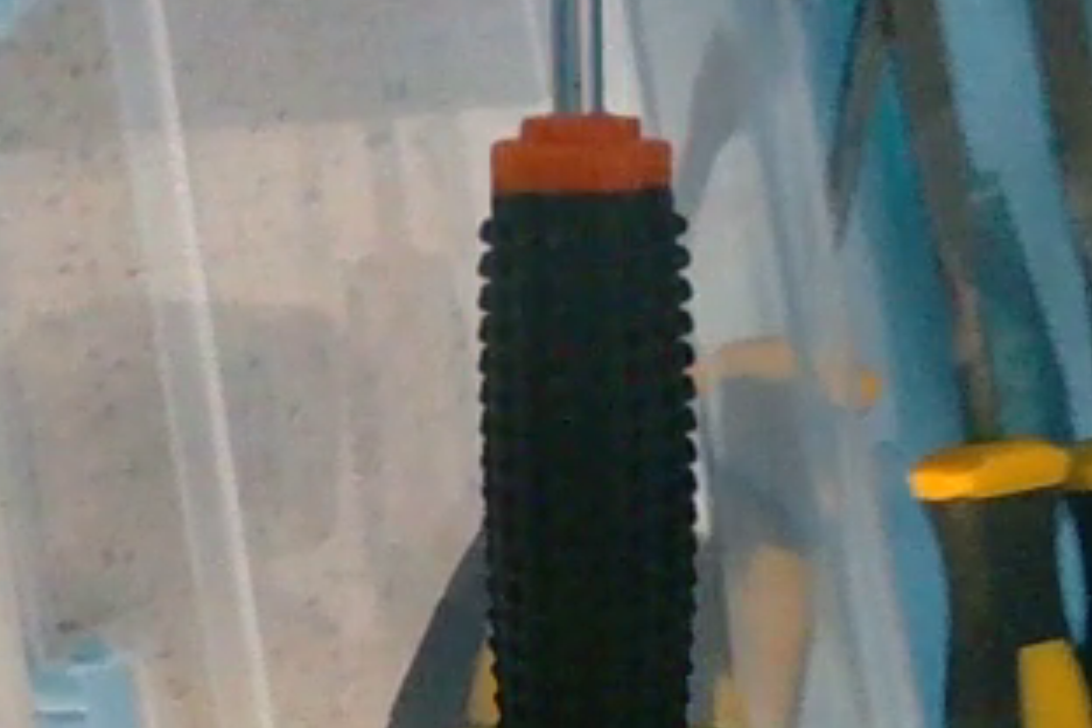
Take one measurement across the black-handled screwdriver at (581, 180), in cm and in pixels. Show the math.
Real size ~ 1.2 cm
Endpoints: (491, 180), (670, 180)
Size in the image = 670 - 491 = 179 px
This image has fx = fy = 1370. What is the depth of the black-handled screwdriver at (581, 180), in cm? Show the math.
Depth = focal length * real size / size in the image = 1370 * 1.2 / 179 = 9.2 cm
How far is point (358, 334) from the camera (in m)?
0.218
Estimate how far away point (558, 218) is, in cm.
8.6
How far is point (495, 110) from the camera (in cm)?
22.7
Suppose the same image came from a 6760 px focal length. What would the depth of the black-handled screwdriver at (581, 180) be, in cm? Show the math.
Depth = focal length * real size / size in the image = 6760 * 1.2 / 179 = 45.3 cm
